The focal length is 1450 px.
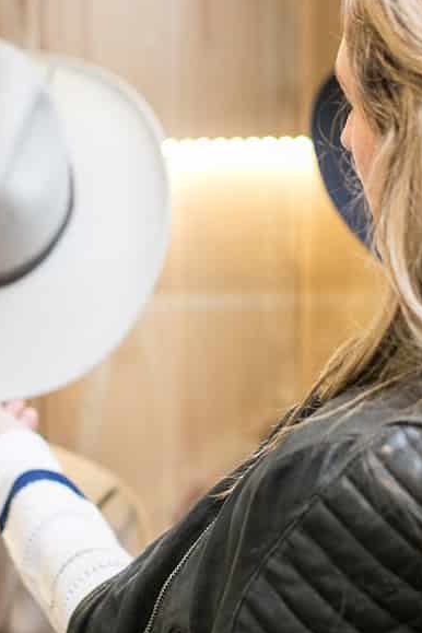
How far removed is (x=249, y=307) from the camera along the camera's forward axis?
2.03m

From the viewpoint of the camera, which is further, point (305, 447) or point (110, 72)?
point (110, 72)

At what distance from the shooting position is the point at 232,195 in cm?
201

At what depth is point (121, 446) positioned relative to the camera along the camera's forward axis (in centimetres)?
202

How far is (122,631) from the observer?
1085 millimetres

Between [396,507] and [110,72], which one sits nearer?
[396,507]

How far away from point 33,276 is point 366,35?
2.70ft

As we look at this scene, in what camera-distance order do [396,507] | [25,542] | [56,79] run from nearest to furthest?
[396,507] < [25,542] < [56,79]

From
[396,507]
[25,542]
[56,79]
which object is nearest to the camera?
[396,507]

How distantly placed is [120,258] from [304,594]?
0.94 m

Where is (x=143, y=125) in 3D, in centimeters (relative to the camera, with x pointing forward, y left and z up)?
(182, 8, 24)

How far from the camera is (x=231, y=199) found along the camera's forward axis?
2.01 meters

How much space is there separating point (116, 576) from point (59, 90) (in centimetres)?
83

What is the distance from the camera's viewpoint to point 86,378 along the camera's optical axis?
2009 mm

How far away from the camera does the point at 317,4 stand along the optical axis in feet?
6.60

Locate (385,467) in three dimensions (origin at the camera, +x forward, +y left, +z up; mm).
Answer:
(829, -99, -85)

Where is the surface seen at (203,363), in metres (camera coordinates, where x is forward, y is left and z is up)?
(2.03, 0.01, -0.07)

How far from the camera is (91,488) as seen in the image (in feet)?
6.07

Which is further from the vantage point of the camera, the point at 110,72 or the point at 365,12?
the point at 110,72

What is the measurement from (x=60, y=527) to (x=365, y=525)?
537 millimetres

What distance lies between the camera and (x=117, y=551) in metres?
1.29

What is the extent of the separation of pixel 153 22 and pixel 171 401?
53 centimetres

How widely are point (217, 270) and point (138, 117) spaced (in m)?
0.29
